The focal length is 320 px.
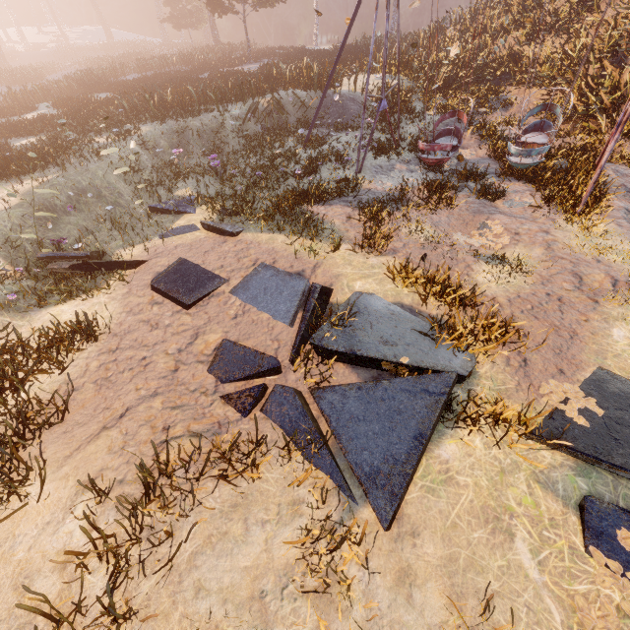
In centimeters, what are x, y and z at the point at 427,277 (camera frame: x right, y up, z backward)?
(206, 69, -576)

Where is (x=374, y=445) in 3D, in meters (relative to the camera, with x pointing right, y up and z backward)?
(0.68, -1.49, -3.61)

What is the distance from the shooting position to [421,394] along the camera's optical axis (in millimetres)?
3828

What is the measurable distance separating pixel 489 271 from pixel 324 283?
127 inches

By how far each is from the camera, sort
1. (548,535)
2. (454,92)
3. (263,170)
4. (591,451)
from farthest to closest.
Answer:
1. (454,92)
2. (263,170)
3. (591,451)
4. (548,535)

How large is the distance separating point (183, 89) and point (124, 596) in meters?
21.5

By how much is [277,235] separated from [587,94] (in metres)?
13.7

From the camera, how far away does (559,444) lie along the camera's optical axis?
3.71 m

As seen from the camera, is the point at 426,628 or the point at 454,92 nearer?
the point at 426,628

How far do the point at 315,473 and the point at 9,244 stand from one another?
8781mm

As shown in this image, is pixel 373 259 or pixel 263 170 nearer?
pixel 373 259

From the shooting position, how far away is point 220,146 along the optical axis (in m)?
13.1

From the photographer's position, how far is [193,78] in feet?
68.0

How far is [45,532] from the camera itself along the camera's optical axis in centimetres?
324

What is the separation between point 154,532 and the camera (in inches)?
123

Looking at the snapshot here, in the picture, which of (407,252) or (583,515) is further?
(407,252)

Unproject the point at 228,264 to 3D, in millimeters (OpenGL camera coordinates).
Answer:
(-1940, 1142, -7094)

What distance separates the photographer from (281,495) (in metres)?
3.56

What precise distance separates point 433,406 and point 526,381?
1693 mm

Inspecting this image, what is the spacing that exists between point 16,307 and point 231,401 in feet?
17.3

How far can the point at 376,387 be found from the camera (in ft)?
13.4

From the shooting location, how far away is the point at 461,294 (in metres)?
5.61

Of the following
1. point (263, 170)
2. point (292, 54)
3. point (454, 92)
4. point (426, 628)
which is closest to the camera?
point (426, 628)
